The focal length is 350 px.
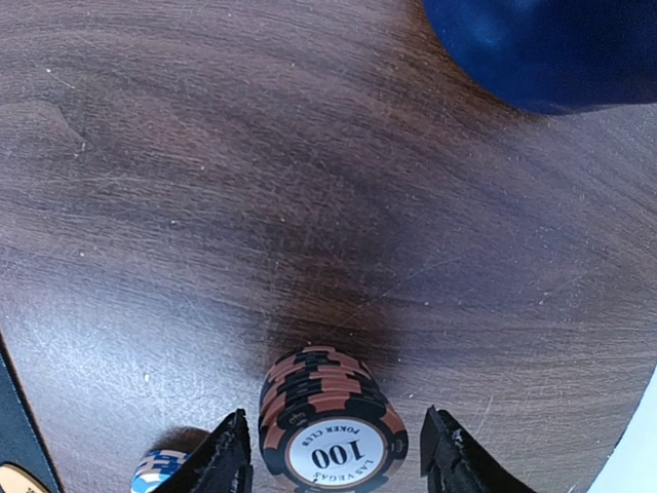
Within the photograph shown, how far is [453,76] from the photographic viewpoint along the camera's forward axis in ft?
0.326

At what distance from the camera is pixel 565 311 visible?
0.378 ft

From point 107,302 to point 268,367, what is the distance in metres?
0.061

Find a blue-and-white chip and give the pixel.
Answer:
(159, 472)

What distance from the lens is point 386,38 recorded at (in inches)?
3.78

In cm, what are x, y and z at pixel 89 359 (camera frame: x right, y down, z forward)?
(-9.2, 4.4, 10.4)

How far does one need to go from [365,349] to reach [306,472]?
4.5 cm

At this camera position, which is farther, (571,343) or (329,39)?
(571,343)

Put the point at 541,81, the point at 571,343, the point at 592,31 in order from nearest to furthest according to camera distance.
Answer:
the point at 592,31 < the point at 541,81 < the point at 571,343

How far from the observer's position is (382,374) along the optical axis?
0.112 meters

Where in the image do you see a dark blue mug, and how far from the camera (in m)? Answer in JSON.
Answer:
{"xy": [544, 46], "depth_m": 0.059}

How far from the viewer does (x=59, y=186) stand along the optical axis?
3.71 inches

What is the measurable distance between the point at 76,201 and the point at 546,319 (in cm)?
17.6

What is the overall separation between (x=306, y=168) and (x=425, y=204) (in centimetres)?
3.8

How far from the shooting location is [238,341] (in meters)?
0.107

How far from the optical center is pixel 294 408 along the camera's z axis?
0.263 feet

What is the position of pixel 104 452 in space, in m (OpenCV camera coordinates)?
(-0.100, 0.091, 0.110)

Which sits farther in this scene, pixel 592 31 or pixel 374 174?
pixel 374 174

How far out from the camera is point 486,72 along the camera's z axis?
8.6 centimetres
